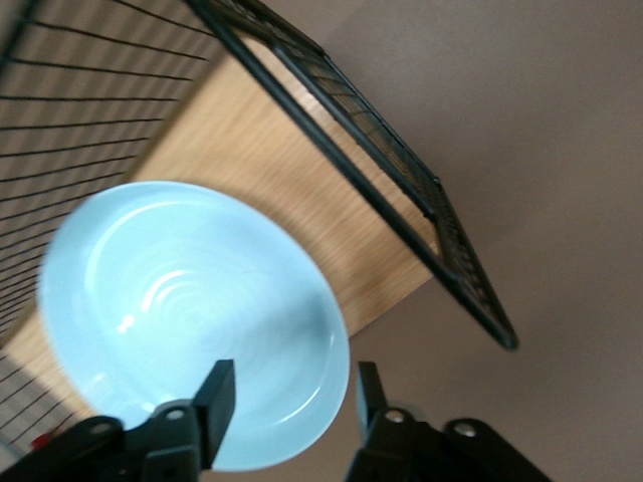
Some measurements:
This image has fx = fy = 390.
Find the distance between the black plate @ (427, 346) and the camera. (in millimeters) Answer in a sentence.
This photo doesn't show any black plate.
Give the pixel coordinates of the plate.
(191, 292)
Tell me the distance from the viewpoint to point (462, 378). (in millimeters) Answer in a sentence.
Point (462, 378) sits 394 millimeters from the camera.
